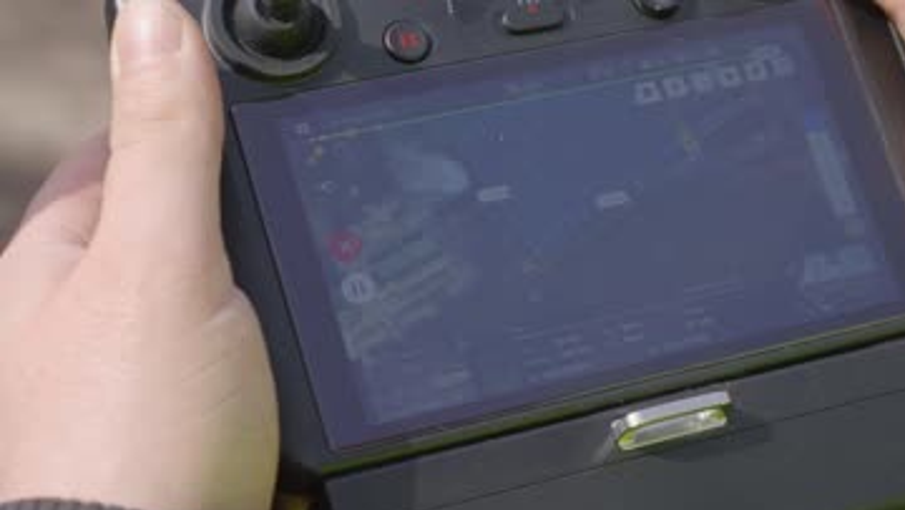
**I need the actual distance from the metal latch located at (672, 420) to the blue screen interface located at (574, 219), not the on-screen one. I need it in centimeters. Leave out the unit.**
5.8

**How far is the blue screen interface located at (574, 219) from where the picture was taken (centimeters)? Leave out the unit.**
76.0

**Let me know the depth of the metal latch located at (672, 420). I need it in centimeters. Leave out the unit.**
74.9

